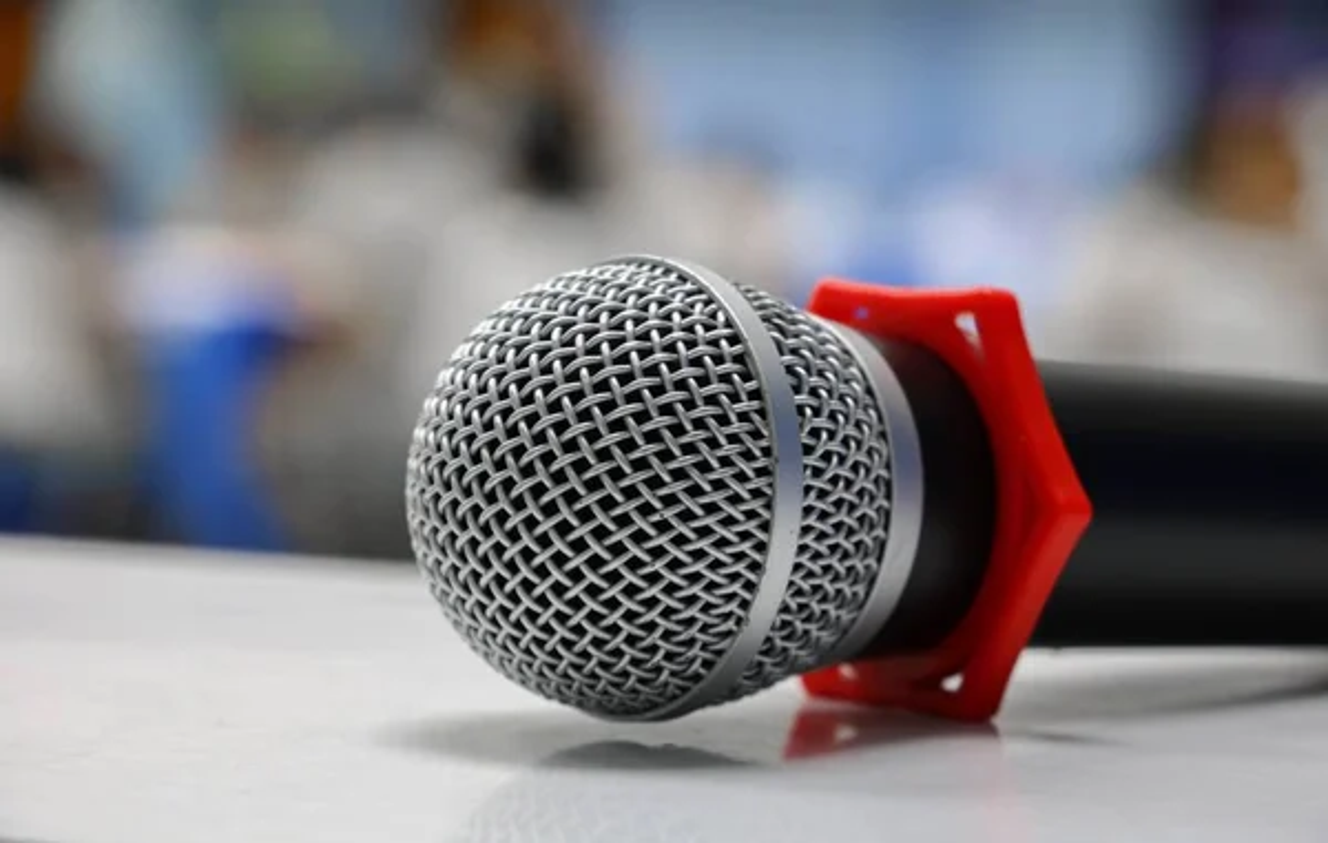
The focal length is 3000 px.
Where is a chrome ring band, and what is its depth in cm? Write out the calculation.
Position in the image: (780, 492)
Edge pixels: (718, 700), (749, 302)
Apparent size = sqrt((749 - 718)**2 + (700 - 302)**2) = 399 px
Real size ~ 4.5 cm
Depth = focal length * real size / apparent size = 3000 * 4.5 / 399 = 33.8 cm
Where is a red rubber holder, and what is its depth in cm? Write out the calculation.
Position in the image: (1021, 496)
Edge pixels: (972, 293), (977, 717)
Apparent size = sqrt((977 - 972)**2 + (717 - 293)**2) = 424 px
Real size ~ 5.3 cm
Depth = focal length * real size / apparent size = 3000 * 5.3 / 424 = 37.5 cm
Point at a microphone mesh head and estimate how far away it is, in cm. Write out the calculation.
Position in the image: (642, 490)
Edge pixels: (408, 485), (886, 490)
Apparent size = sqrt((886 - 408)**2 + (490 - 485)**2) = 478 px
Real size ~ 5.3 cm
Depth = focal length * real size / apparent size = 3000 * 5.3 / 478 = 33.3 cm
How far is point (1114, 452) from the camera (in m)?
0.38
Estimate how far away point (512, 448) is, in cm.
33.1
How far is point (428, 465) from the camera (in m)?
0.34
